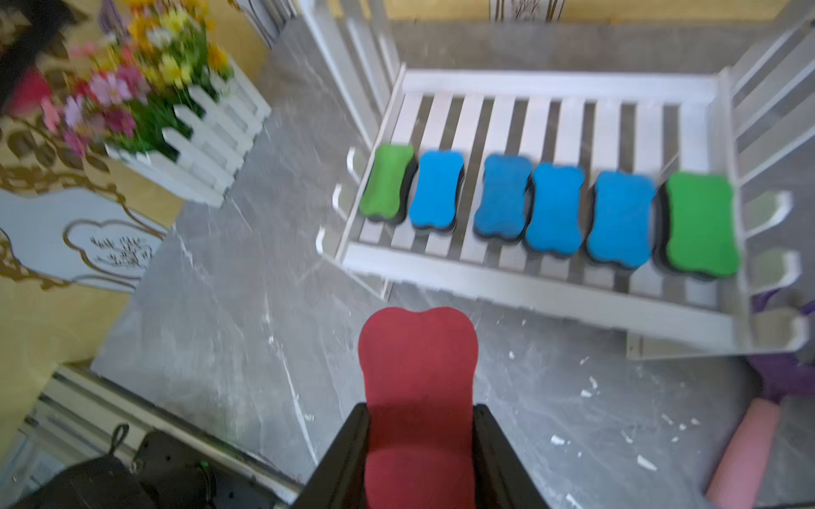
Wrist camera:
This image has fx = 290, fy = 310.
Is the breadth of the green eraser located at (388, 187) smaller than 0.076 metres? yep
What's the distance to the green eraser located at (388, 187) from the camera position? 24.9 centimetres
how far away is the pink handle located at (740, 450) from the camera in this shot 25.5 centimetres
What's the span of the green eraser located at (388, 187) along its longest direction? 7.2 centimetres
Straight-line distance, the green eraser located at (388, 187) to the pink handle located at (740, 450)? 38.2 centimetres
